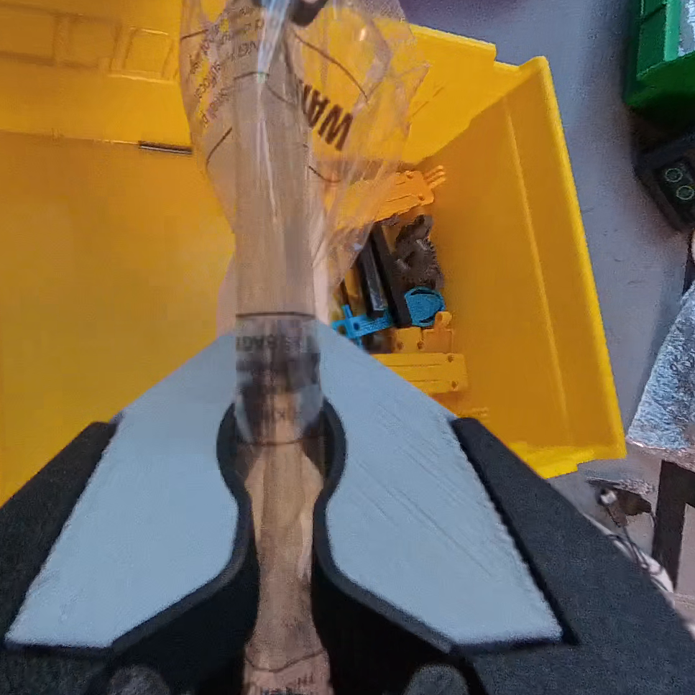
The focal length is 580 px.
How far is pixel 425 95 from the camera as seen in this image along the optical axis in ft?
1.058

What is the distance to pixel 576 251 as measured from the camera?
31.1 centimetres

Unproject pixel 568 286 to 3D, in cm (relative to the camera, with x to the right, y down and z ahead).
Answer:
(11.2, -3.1, 31.4)

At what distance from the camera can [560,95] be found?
49.6cm

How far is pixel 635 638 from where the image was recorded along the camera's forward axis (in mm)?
67

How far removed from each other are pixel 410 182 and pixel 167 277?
168 millimetres

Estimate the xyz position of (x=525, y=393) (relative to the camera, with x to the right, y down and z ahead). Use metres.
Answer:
(0.097, 0.026, 0.336)

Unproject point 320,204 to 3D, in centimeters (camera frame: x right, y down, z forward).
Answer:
(-0.7, -3.1, 12.9)

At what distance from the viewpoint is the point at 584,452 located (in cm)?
29.7

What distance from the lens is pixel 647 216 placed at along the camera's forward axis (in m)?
0.523

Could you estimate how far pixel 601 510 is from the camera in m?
0.428

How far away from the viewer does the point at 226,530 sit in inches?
2.93

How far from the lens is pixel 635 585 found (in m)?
0.073
